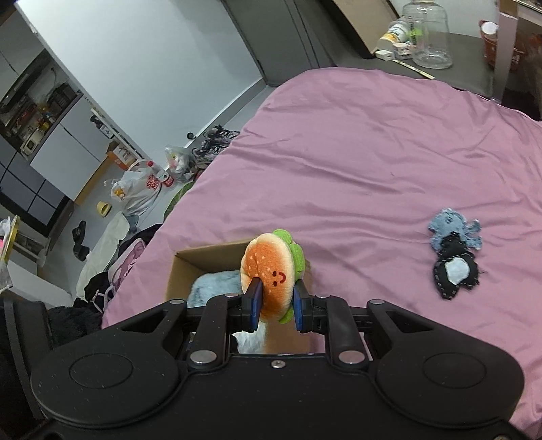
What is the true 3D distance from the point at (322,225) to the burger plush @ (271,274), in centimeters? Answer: around 21.1cm
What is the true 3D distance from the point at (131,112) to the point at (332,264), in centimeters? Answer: around 128.2cm
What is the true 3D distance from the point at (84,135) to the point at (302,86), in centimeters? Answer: around 226.3cm
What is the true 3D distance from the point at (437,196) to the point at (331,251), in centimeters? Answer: around 16.4cm
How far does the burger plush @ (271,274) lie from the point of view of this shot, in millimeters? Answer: around 134mm
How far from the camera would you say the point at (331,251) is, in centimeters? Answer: around 31.1cm
